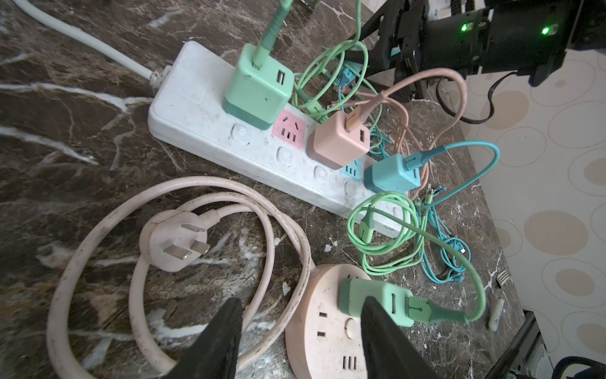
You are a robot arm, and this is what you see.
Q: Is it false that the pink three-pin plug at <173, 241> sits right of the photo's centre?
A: Yes.
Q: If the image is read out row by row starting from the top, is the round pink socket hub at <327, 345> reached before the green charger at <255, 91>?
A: No.
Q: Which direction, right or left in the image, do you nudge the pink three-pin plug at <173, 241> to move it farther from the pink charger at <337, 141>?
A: Left.
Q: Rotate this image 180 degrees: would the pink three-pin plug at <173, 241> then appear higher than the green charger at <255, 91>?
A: Yes.
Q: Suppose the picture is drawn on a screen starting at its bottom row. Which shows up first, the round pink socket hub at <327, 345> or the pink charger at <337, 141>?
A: The round pink socket hub.
